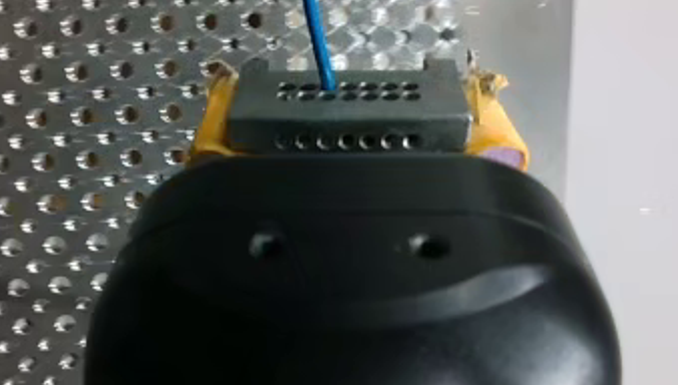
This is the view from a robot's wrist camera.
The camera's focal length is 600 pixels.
When the dark grey connector at (344,109) and the spot at (478,63) are compared by distance to the camera, the closer is the dark grey connector at (344,109).
The spot at (25,309) is at a depth of 29.1 centimeters.
The camera sees the perforated table at (25,83) at a depth of 27.4 centimeters.
Measured in 3D, the distance from the spot at (5,177) to the perforated table at (25,83) is 4.5 centimeters.
Between the spot at (622,231) and the spot at (301,133), the one lying at greater depth is the spot at (622,231).
